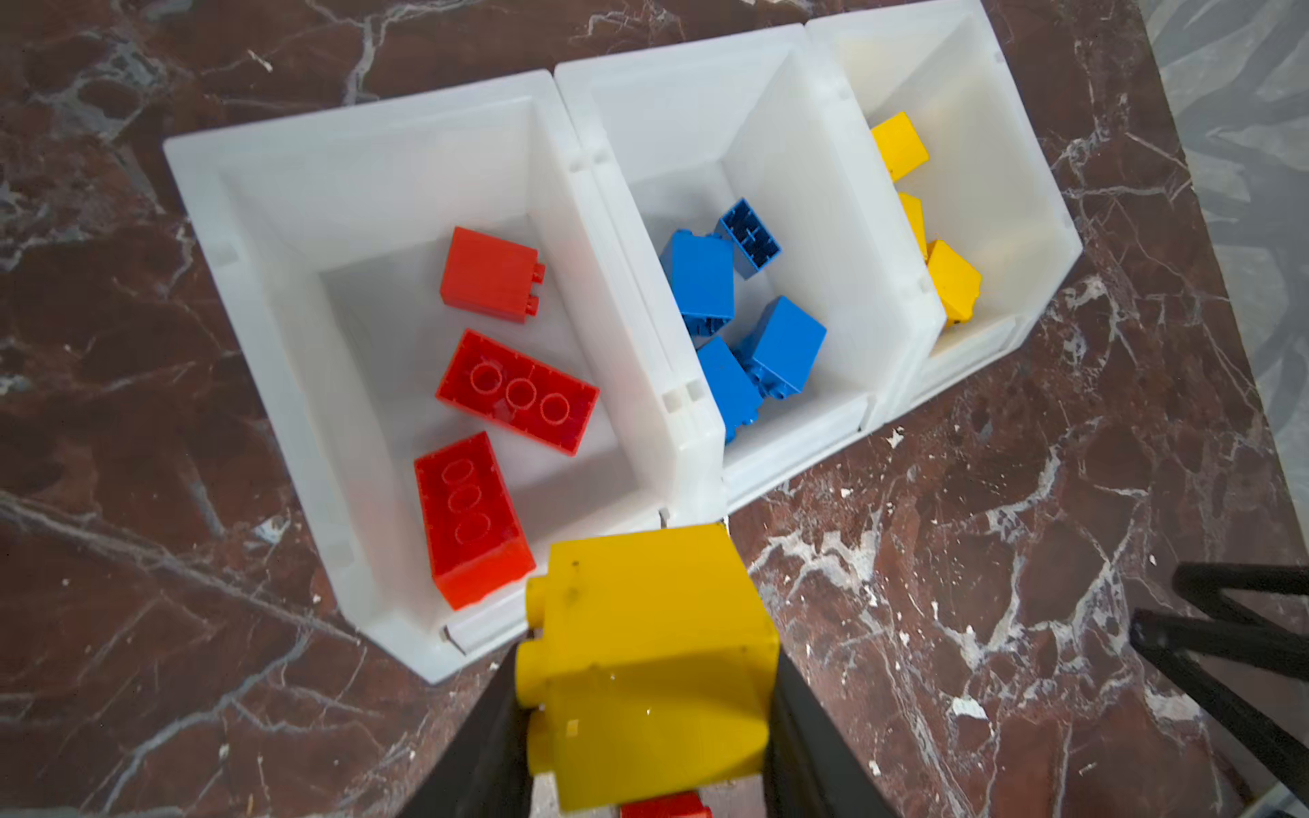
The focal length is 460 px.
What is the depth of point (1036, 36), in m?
0.385
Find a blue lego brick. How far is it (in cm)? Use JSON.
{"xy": [738, 228], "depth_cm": 23.5}
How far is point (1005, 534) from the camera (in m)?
0.307
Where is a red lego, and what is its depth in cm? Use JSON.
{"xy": [479, 552], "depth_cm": 16.0}
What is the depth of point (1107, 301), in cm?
36.7
